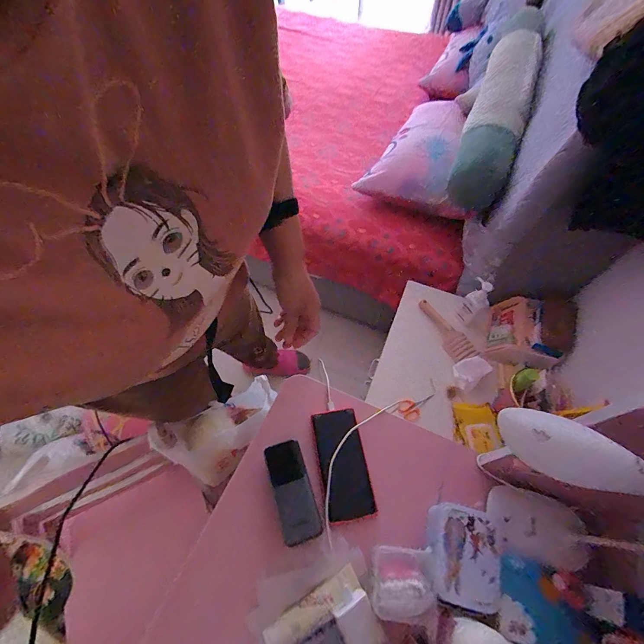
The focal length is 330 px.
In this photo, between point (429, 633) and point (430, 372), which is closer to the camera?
point (429, 633)

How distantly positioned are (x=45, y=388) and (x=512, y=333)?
95.8 centimetres

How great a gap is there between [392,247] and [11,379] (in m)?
1.075

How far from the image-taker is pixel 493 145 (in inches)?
39.62

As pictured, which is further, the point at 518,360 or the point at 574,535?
the point at 518,360

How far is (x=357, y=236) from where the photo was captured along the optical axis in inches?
46.02

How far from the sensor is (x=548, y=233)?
828mm

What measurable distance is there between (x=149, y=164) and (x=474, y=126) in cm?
122.1

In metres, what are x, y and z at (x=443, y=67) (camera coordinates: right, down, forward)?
(0.622, -1.299, 1.690)

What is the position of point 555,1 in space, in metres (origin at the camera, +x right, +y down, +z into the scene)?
(1.116, -1.527, 1.580)

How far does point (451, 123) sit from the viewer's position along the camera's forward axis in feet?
4.118

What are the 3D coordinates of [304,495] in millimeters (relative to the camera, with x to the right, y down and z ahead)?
(-24, 242, 462)

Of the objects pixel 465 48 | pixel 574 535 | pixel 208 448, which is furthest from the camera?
pixel 465 48

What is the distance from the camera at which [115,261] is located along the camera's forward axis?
221 mm

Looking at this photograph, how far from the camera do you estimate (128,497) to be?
724mm

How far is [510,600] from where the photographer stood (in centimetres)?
41.4

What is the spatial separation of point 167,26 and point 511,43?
169.4 centimetres

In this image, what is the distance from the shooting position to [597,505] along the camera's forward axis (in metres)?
0.444

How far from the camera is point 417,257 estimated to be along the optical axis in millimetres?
1100

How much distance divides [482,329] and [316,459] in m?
0.613

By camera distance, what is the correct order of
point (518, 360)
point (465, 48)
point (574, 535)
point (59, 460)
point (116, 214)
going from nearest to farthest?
point (116, 214), point (574, 535), point (518, 360), point (59, 460), point (465, 48)

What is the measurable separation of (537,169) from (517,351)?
0.462m

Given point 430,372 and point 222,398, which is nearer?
point 222,398
